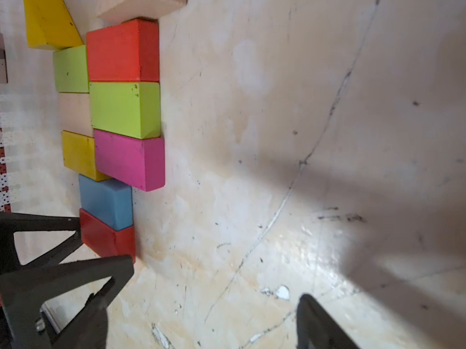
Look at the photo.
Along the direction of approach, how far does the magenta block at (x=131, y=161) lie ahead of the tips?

8.8 cm

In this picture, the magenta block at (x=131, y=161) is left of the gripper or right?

left

